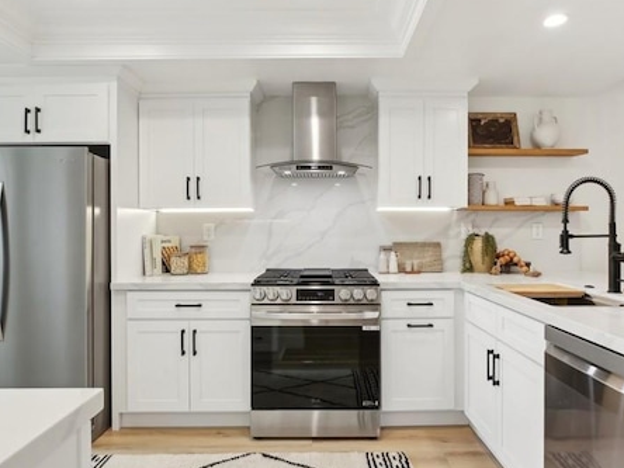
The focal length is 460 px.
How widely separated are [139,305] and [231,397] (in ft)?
2.73

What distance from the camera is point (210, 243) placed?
362 centimetres

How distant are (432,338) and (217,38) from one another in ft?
7.48

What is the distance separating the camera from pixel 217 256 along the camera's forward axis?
361 cm

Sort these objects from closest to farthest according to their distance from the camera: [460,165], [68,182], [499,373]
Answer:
[499,373] < [68,182] < [460,165]

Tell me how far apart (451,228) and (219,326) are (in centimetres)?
193

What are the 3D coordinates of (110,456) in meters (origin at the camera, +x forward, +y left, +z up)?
(2.65, 1.15, -1.27)

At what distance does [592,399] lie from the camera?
4.86ft

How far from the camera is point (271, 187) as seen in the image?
3.61 m

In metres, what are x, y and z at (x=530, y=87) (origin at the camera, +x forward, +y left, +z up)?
(3.37, -1.63, 1.09)

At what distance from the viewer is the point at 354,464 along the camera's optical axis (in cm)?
250

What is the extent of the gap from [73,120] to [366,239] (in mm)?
2198

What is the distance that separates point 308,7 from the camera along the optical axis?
255 centimetres

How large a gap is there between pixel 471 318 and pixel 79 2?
2857mm

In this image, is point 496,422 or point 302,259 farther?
point 302,259

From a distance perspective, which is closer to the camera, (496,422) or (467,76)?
(496,422)

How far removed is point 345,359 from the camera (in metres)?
2.84

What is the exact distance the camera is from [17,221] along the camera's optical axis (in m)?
2.71

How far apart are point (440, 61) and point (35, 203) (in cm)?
259

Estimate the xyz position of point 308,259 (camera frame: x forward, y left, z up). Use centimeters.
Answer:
(359, 3, -20)

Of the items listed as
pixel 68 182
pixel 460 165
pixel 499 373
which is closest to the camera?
pixel 499 373

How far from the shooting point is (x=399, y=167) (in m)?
3.27
